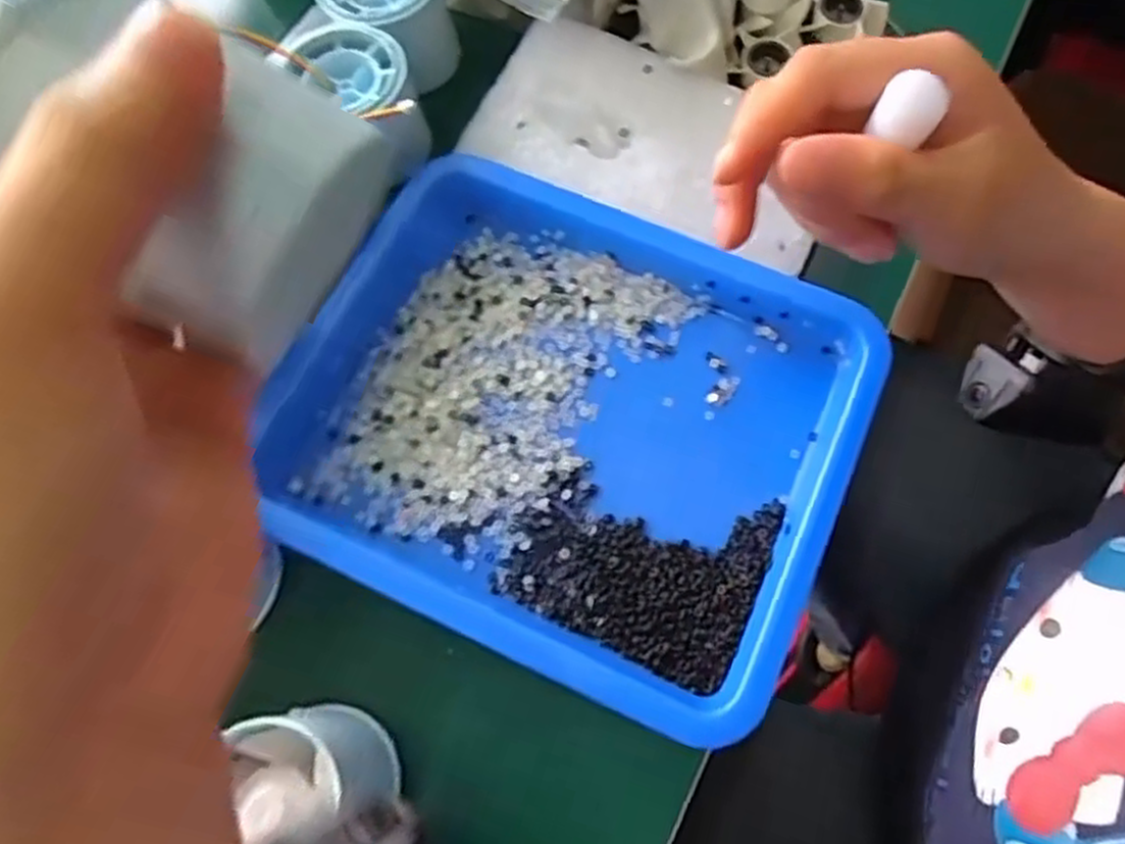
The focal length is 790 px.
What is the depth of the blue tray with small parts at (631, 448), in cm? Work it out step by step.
Opposite edges: (268, 383), (811, 591)
True size ≈ 23.2 cm
Apparent size = √((811 - 268)² + (591 - 383)²) = 581 px
Depth = focal length × true size / apparent size = 790 × 23.2 / 581 = 31.5 cm
